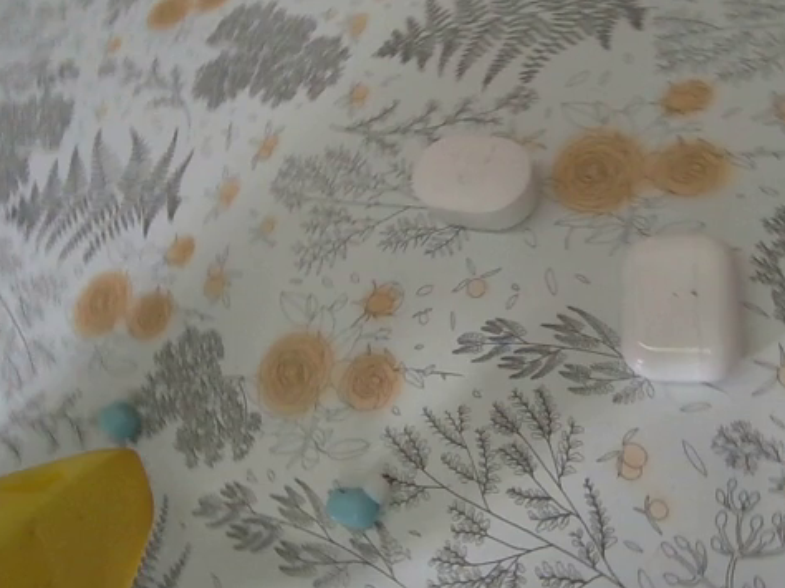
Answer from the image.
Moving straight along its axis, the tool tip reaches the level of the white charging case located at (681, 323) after 0.133 m.
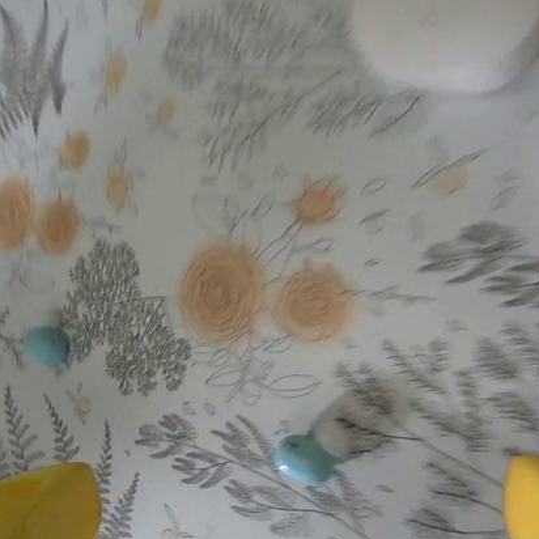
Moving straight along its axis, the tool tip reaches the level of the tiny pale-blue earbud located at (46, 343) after 0.138 m.
